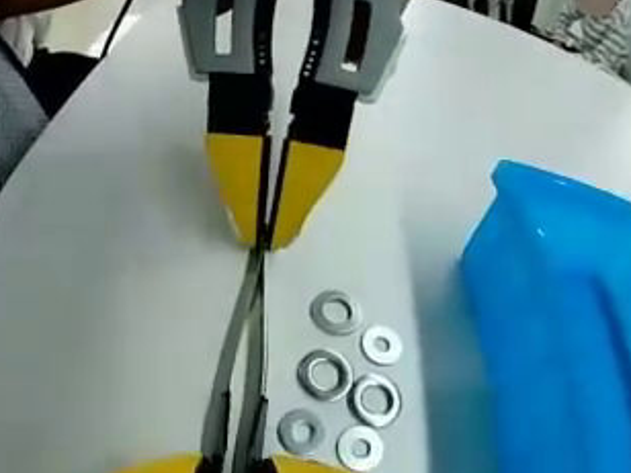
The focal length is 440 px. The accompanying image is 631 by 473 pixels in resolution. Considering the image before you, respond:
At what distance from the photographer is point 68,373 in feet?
0.399

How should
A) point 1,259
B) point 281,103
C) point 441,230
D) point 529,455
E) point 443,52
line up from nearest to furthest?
point 529,455 < point 1,259 < point 441,230 < point 281,103 < point 443,52

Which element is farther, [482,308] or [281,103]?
[281,103]

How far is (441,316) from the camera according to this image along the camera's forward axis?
175mm

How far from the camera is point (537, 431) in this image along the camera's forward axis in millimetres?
117

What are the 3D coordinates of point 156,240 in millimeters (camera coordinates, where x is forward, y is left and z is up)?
(169, 65, -1)

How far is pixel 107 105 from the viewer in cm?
22.9

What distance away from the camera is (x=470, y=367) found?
0.161 meters

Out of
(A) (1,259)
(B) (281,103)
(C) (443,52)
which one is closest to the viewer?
(A) (1,259)

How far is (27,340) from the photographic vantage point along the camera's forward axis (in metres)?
0.124

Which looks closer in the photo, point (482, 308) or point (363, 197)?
point (482, 308)

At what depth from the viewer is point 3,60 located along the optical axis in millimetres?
176

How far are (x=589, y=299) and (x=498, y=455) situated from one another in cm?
11.5

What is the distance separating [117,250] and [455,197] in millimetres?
176

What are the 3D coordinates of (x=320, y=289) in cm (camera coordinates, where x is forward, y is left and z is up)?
(17.0, -0.2, -2.1)

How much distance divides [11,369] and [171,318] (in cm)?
6.2

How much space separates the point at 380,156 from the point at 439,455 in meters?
0.163

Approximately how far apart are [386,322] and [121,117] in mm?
179

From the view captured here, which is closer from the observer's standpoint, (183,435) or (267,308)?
(183,435)

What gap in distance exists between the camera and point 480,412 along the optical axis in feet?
0.485

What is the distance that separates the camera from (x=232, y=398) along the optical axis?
5.19 inches

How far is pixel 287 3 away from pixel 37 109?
307 millimetres

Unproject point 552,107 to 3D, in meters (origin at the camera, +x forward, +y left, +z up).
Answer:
(0.390, -0.251, 0.134)
